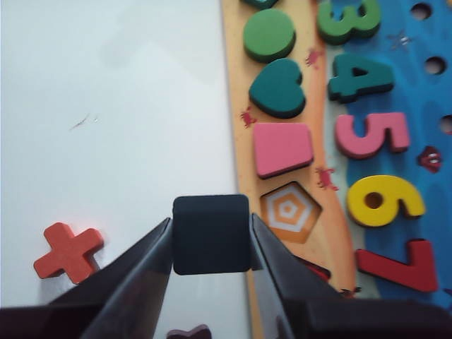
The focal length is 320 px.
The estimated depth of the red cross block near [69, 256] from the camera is 17.9 centimetres.
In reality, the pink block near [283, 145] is 3.6 centimetres wide.
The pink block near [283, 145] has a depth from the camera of 20.5 centimetres.
